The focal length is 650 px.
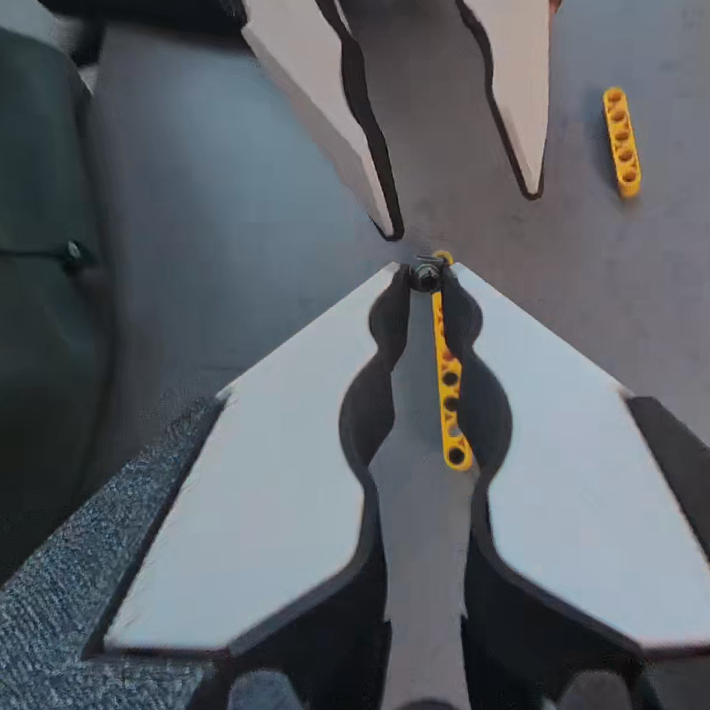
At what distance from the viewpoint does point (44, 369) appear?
0.747 ft

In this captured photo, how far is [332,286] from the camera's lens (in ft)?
0.789

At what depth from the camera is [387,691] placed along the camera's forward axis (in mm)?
197

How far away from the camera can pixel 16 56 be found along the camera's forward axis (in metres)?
0.288

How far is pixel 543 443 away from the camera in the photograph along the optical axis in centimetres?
8.5

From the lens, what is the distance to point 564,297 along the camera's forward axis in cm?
20.9

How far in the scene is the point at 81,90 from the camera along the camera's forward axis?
0.300m

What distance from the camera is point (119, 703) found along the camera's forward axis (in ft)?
0.206
